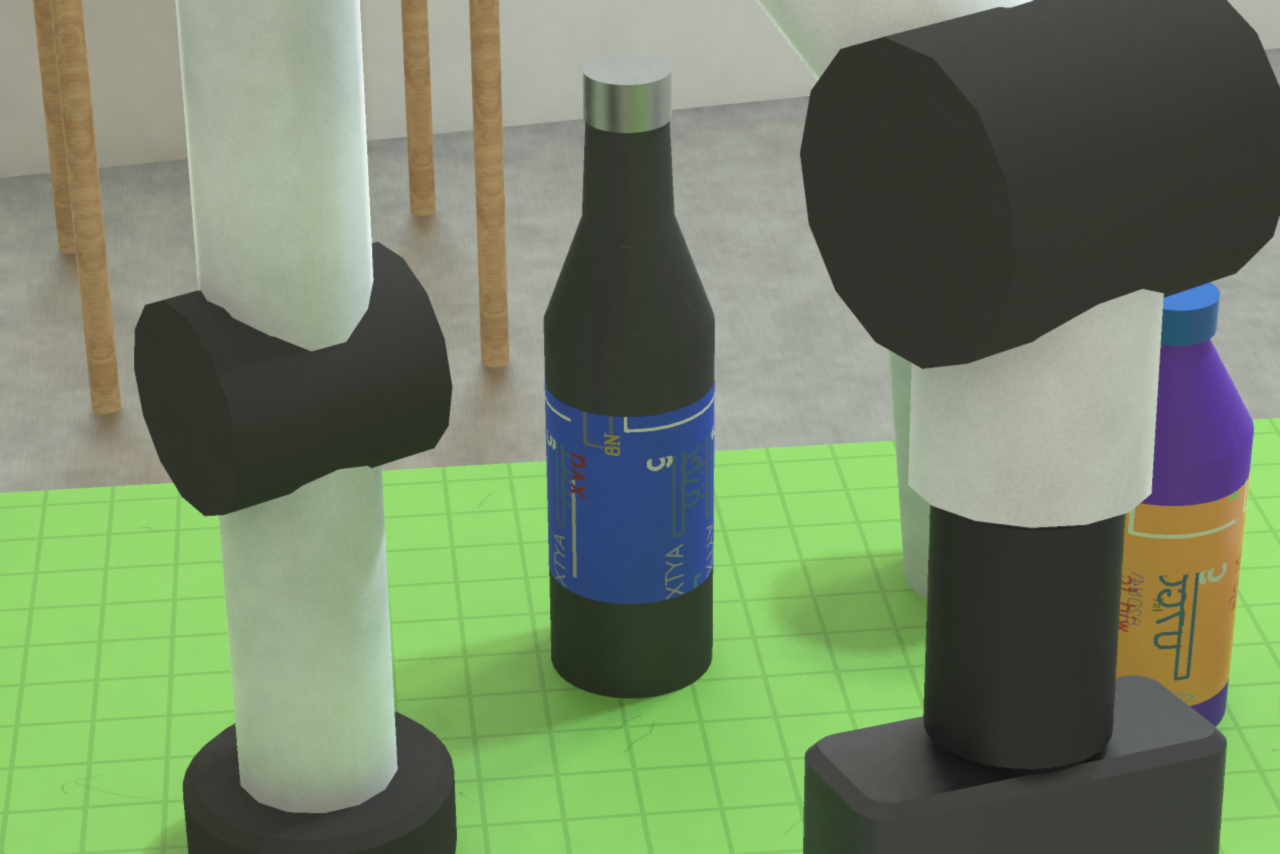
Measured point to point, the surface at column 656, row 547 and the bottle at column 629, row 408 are 57 mm apart.
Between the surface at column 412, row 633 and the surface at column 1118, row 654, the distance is 265 mm.
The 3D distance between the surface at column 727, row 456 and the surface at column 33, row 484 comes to 1606 mm.
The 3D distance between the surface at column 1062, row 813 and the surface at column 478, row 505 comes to 587 mm.
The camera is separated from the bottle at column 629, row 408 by 1034 mm.
